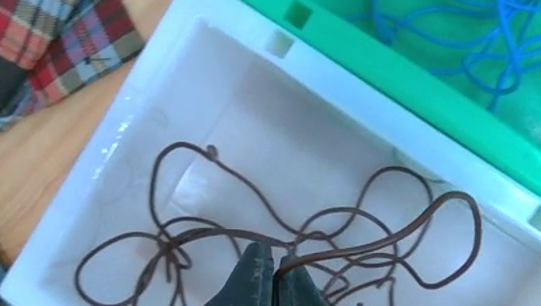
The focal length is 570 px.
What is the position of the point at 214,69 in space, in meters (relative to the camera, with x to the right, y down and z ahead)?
(-0.018, -0.027, 0.190)

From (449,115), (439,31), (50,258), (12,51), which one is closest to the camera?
(449,115)

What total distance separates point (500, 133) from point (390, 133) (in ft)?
0.097

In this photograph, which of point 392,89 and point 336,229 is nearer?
point 392,89

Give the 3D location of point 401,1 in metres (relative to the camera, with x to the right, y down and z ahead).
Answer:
(0.053, -0.061, 0.236)

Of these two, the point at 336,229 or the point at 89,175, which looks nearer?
the point at 89,175

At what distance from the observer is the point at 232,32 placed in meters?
0.170

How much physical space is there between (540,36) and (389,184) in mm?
81

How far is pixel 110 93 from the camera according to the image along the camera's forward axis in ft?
0.854

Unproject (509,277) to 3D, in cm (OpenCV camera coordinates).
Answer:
(9.6, 5.0, 22.3)

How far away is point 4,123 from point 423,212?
0.188 m

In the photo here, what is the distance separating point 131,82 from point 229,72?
0.131ft

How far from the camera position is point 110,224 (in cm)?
18.6

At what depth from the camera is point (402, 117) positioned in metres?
0.160

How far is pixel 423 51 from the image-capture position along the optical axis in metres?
0.233

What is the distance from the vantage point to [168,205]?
0.806 feet

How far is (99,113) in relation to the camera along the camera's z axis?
26.1cm

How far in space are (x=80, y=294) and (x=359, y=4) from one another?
15.5 centimetres

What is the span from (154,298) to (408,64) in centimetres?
11.1

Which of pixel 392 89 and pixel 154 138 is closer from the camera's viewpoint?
pixel 392 89

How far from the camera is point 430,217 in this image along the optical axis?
22.6cm

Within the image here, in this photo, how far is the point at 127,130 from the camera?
176mm

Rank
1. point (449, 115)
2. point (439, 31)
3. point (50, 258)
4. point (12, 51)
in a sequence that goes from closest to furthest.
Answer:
point (449, 115) → point (50, 258) → point (439, 31) → point (12, 51)
